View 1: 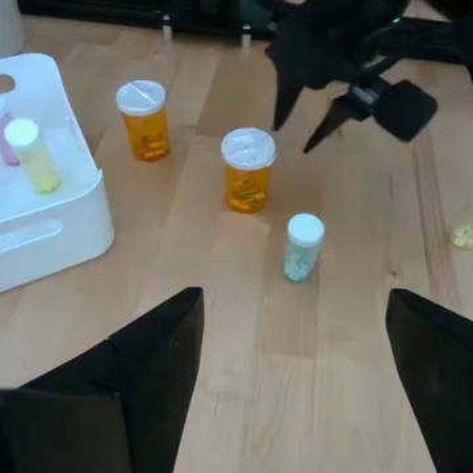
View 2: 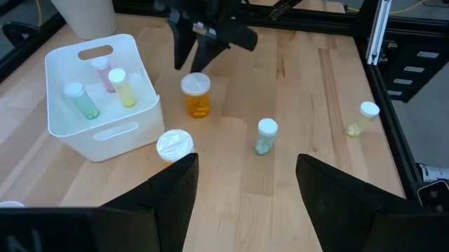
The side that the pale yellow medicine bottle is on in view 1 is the left.
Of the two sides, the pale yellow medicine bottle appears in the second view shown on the right.
